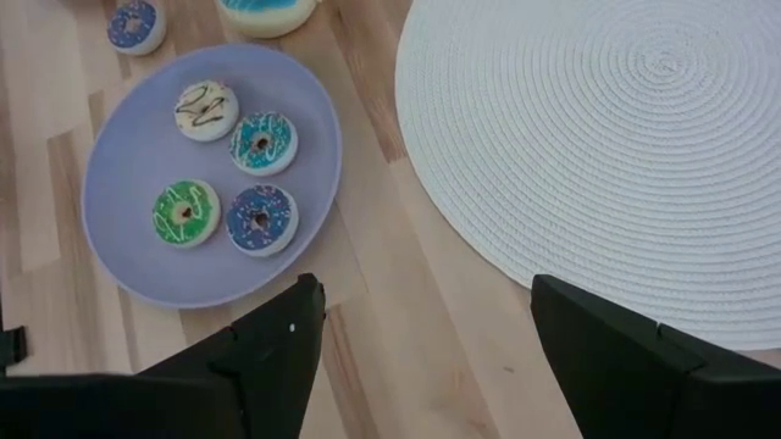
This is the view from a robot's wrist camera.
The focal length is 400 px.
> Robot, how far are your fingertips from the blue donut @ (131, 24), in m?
0.374 meters
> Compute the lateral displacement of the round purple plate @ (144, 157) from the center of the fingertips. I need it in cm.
left by 20.3 centimeters
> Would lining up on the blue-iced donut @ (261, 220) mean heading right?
no
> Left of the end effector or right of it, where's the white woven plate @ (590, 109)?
right
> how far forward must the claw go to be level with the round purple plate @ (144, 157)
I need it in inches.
8.1 inches
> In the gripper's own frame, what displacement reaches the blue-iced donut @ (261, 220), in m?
left by 0.099 meters; down by 0.038 meters; forward by 0.154 meters
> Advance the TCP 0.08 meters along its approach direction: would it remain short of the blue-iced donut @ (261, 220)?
yes
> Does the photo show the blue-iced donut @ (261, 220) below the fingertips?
no
